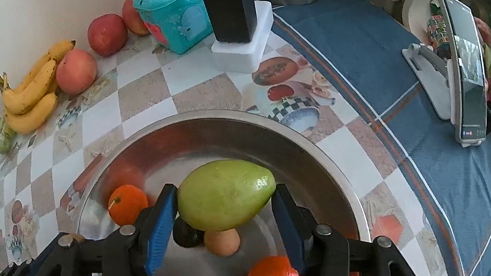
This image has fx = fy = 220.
The estimated width of the green mango at pixel (223, 194) is 1.9 in.
The depth of the green mango at pixel (223, 194) is 4.0 in.
Relative to the camera, the teal box at pixel (172, 10) sits at a depth of 8.4 in.
Along the camera's viewing axis, the round steel tray at pixel (160, 154) is 7.4 in out.
